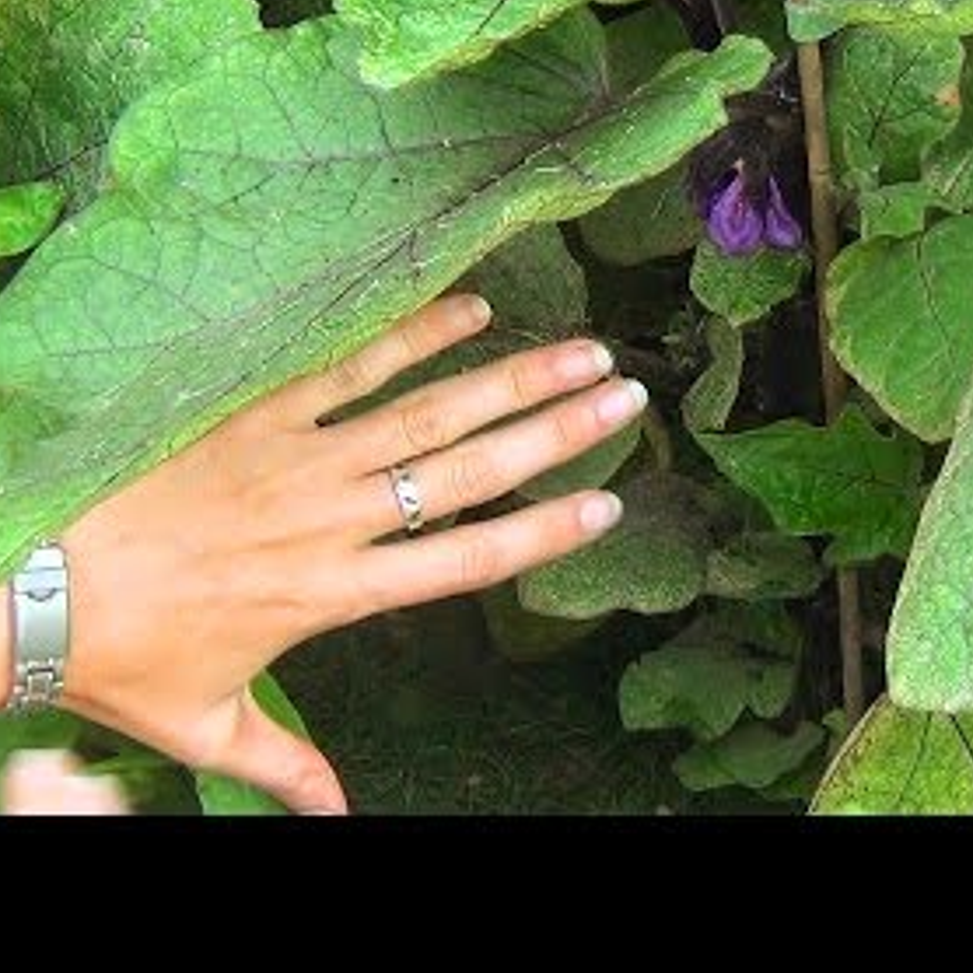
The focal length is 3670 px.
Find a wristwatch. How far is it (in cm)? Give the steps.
Location: (40, 628)
Endpoints: (33, 708), (47, 544)
Span in the image = sqrt((47 - 33)^2 + (708 - 544)^2) = 165 px
Real span: about 4.7 cm
Depth = focal length * real span / span in the image = 3670 * 4.7 / 165 = 104.5 cm
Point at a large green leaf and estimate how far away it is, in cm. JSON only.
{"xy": [278, 246], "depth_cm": 98.8}
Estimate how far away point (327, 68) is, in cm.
102.5
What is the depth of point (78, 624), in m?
1.042
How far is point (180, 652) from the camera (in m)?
1.049
